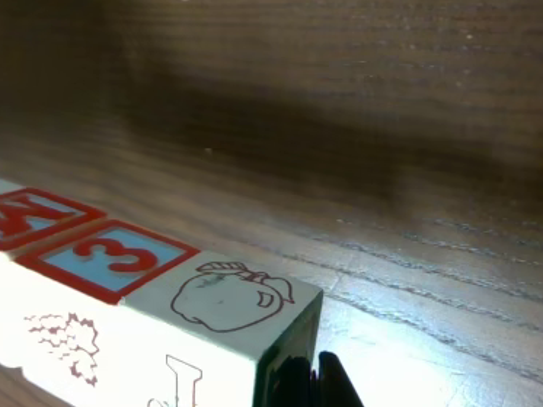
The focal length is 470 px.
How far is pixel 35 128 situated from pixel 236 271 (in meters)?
0.17

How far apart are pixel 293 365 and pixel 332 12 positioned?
0.12 metres

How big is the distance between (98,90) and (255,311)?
0.15 meters

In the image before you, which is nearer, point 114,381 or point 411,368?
point 114,381

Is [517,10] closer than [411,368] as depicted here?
Yes

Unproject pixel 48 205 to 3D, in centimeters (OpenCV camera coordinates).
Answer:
(-6.1, 0.1, 13.4)

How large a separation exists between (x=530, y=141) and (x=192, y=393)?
0.11 m

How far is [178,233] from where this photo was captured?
193 millimetres

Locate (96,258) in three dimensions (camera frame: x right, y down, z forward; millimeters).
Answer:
(-40, 13, 110)

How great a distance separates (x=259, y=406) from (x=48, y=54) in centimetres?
19.7

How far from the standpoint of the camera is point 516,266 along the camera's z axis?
13.4cm

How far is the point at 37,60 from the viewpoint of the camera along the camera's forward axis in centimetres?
22.6

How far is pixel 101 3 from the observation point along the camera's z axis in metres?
0.20

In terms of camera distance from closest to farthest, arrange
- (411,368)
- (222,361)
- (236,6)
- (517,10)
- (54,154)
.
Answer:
1. (222,361)
2. (517,10)
3. (411,368)
4. (236,6)
5. (54,154)

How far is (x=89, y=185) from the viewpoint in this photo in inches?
8.48

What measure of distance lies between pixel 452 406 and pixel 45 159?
202mm

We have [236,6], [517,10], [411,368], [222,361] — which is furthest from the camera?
[236,6]

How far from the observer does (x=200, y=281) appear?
104mm

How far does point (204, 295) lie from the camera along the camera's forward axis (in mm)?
99

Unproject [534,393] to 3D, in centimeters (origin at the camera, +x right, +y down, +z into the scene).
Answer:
(7.8, 5.7, 13.3)

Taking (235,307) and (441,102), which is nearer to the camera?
(235,307)

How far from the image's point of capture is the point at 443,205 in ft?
0.47

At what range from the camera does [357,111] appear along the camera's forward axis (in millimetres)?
154
